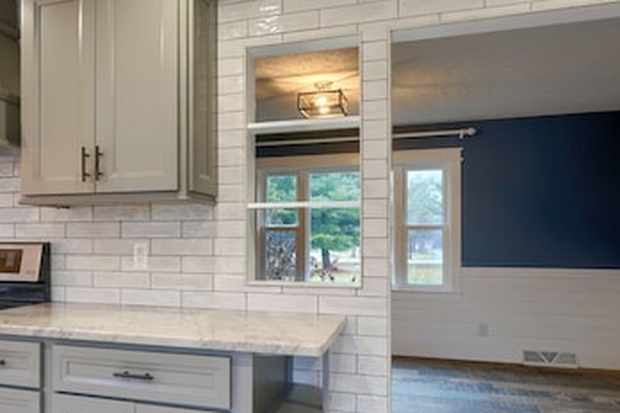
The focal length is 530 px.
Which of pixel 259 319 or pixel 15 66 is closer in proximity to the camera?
pixel 259 319

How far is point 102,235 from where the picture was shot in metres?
2.47

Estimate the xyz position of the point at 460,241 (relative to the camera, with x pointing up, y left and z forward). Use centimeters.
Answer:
(-38, -150, 569)

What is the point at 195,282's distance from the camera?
2350 mm

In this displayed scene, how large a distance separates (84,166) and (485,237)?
14.7 feet

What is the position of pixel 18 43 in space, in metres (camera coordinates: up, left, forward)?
(0.81, 1.46, 2.56)

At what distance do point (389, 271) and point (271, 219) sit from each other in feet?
12.2

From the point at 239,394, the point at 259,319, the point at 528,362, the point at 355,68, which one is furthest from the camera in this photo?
the point at 528,362

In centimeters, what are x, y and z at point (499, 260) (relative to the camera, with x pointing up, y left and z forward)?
(-57, -186, 561)

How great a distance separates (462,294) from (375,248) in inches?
146

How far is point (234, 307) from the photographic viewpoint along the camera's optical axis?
229cm

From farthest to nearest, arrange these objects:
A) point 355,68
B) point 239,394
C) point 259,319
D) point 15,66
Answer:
point 355,68
point 15,66
point 259,319
point 239,394

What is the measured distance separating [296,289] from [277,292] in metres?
0.09

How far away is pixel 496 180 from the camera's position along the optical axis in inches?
224

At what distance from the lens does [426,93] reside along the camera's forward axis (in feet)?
15.5

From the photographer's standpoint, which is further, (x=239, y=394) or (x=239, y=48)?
(x=239, y=48)

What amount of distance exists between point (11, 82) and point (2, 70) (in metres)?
0.06

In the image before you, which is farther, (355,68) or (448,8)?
(355,68)

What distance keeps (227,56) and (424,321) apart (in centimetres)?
408

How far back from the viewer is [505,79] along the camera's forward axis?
4455mm

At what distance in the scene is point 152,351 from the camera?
1.65 metres

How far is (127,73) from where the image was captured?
211 cm

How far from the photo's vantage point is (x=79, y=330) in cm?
166
